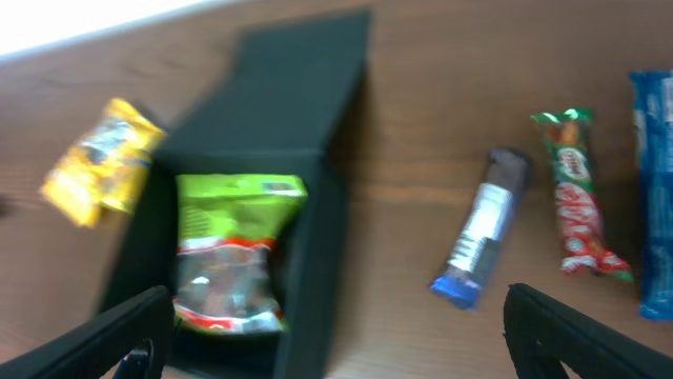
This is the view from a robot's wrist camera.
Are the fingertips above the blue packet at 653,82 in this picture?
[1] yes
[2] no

2

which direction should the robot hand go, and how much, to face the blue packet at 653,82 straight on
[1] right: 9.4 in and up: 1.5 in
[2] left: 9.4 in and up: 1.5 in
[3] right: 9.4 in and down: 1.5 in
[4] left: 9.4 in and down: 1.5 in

1

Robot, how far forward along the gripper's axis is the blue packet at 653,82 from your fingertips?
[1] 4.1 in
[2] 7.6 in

2

